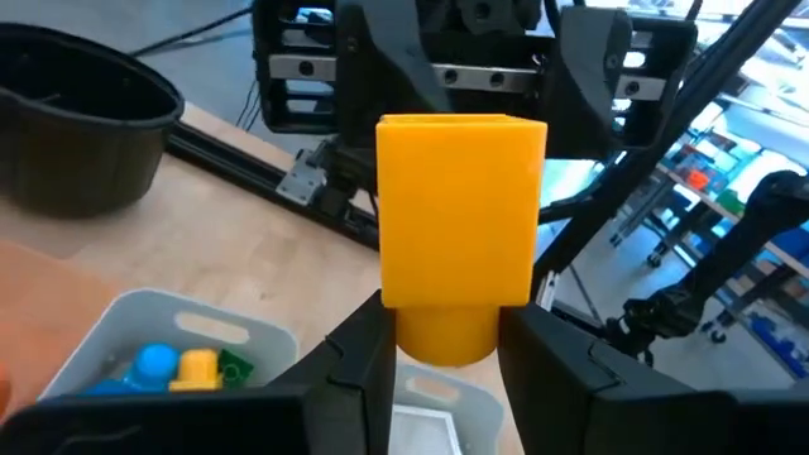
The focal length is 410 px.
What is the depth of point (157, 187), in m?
0.521
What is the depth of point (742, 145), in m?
4.020
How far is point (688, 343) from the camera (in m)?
3.388
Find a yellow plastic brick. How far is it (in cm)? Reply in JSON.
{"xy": [459, 162], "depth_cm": 7.8}
